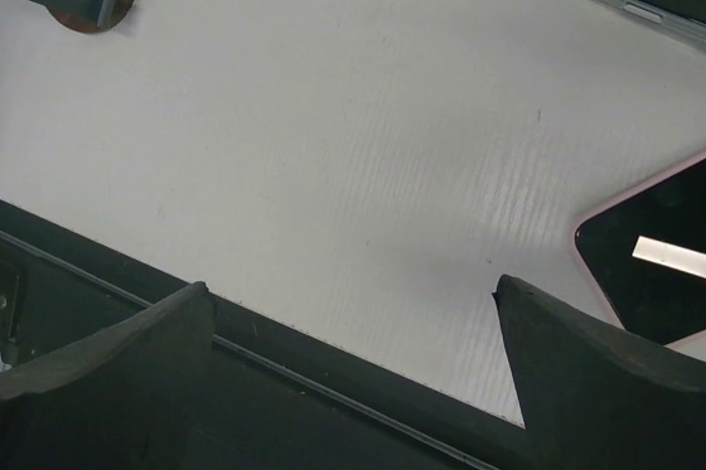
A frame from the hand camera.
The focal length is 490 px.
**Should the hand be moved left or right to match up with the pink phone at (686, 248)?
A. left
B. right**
B.

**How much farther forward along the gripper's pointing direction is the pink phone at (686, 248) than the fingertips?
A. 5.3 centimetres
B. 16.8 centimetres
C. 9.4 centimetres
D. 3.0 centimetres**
A.

